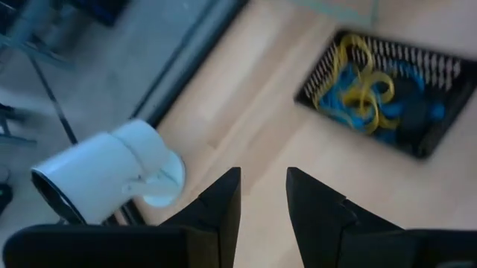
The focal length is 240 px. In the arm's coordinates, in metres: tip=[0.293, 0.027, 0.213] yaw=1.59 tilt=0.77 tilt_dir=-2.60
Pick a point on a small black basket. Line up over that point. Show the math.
Small black basket: at (448, 71)
Going straight down, the gripper lands at: (327, 199)
Error right in the picture: about 0.142 m
Error up in the picture: about 0.130 m
Picture right, in the arm's axes = (cos(yaw), sin(yaw)) = (cos(1.59), sin(1.59)) = (-0.019, 1.000)
Picture up, in the arm's axes = (-sin(yaw), cos(yaw)) = (-1.000, -0.019)
Move = error right * picture right + error up * picture up = 0.142 * (-0.019, 1.000) + 0.130 * (-1.000, -0.019) = (-0.133, 0.140) m
New position = tip + move = (0.293, 0.027) + (-0.133, 0.140) = (0.160, 0.167) m
Length of the move = sqrt((-0.133)^2 + 0.140^2) = 0.193 m
Lined up before the move (within 0.02 m)? 0.193 >= 0.02, so no
